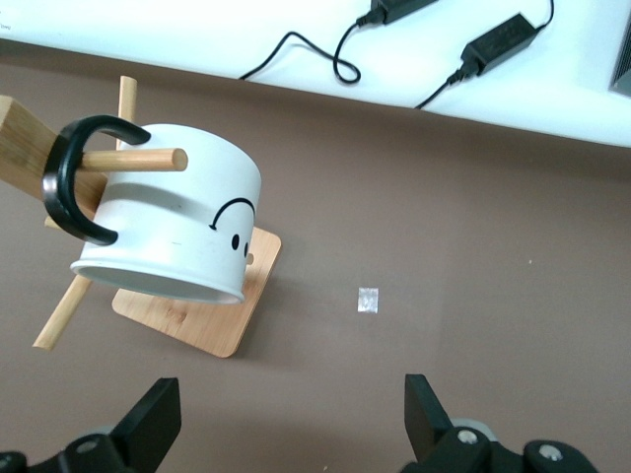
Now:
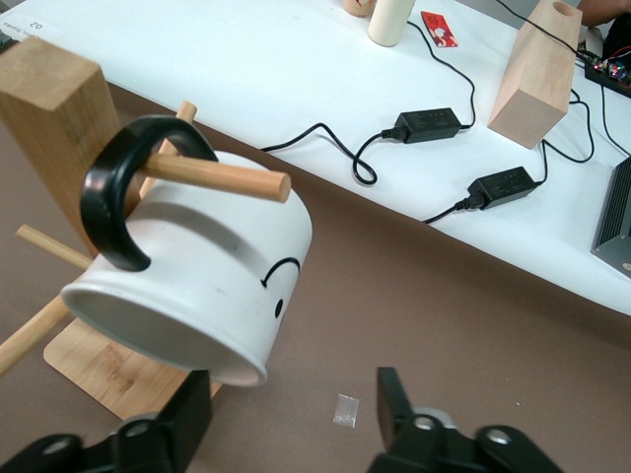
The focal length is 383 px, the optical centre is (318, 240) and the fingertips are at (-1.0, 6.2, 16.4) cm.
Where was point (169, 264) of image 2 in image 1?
[132, 233]
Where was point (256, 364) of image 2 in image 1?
[225, 290]
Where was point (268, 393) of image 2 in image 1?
[297, 299]
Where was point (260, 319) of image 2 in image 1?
[217, 255]
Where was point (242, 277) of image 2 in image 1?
[191, 227]
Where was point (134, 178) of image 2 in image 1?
[78, 177]
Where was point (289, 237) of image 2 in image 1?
[228, 183]
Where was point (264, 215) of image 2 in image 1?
[199, 172]
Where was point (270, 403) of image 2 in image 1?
[301, 307]
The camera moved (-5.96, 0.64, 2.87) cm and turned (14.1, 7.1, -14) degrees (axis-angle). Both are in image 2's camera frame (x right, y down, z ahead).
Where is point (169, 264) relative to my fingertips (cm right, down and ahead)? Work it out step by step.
Same point in image 1: (132, 233)
Lens distortion: small
With the camera's turn undone = (132, 233) rotated by (-14.1, -7.1, 14) degrees = (63, 275)
Shift in x = 63 − 169 = -106 px
Pixels from centre = 63 − 318 = -255 px
Depth = (focal length × move right − pixels from centre × move ahead) ÷ shift = (383 × (-5.96) − (-255) × 2.87) ÷ (-106) = (-2282.68 − (-731.85)) ÷ (-106) = -1550.83 ÷ (-106) = 14.6 cm
Right of the camera = (x − centre x) × depth ÷ focal length = (169 − 318) × 14.6 ÷ 383 = -5.7 cm
Down from the camera = (y − centre y) × depth ÷ focal length = (264 − 240) × 14.6 ÷ 383 = 0.9 cm
From the fingertips = (right, down, depth) − fingertips = (-5.7, 0.9, 14.6) − (-1.0, 6.2, 16.4) = (-4.7, -5.3, -1.8) cm
Between the fingers? no
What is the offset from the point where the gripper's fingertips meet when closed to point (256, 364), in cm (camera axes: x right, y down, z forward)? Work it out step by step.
Same point in image 1: (225, 290)
Lens distortion: small
With the camera's turn undone = (225, 290) rotated by (-14.1, -7.1, 14) degrees = (143, 361)
Shift in x = 143 − 256 = -113 px
Pixels from centre = 143 − 318 = -175 px
Depth = (focal length × move right − pixels from centre × move ahead) ÷ shift = (383 × (-5.96) − (-175) × 2.87) ÷ (-113) = (-2282.68 − (-502.25)) ÷ (-113) = -1780.43 ÷ (-113) = 15.8 cm
Right of the camera = (x − centre x) × depth ÷ focal length = (256 − 318) × 15.8 ÷ 383 = -2.6 cm
Down from the camera = (y − centre y) × depth ÷ focal length = (364 − 240) × 15.8 ÷ 383 = 5.1 cm
From the fingertips = (right, down, depth) − fingertips = (-2.6, 5.1, 15.8) − (-1.0, 6.2, 16.4) = (-1.6, -1.1, -0.6) cm
Between the fingers? maybe
